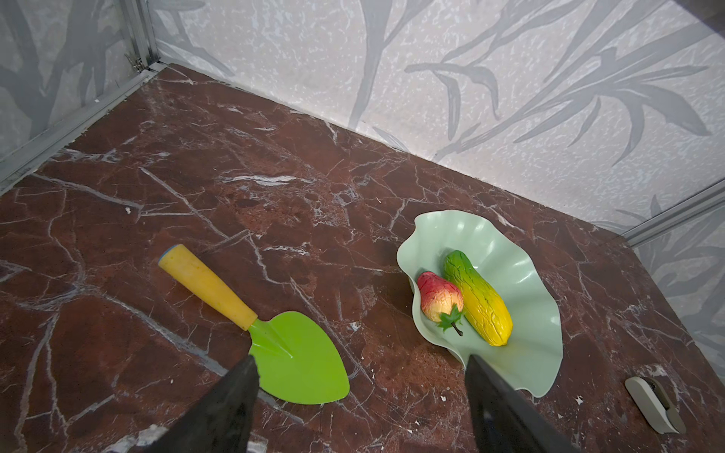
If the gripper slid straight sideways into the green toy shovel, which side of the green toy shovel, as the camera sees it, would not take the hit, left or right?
left
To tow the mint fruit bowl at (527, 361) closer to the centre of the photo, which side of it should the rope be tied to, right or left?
left
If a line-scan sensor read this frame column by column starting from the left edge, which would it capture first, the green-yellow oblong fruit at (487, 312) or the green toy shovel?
the green toy shovel
